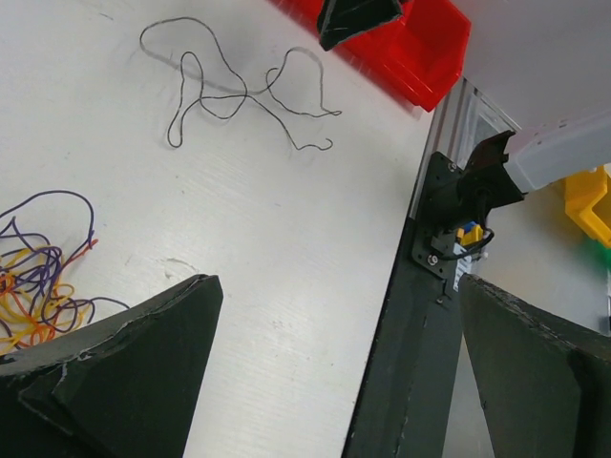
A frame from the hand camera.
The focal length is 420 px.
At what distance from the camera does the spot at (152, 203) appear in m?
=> 0.404 m
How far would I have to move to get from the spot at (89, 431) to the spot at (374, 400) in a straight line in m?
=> 0.421 m
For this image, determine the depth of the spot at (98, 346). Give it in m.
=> 0.085 m
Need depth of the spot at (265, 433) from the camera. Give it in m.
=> 0.387 m
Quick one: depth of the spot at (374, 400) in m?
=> 0.452 m
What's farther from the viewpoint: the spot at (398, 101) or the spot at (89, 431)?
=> the spot at (398, 101)
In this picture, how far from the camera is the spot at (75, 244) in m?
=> 0.364 m
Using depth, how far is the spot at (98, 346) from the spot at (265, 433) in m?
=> 0.345 m
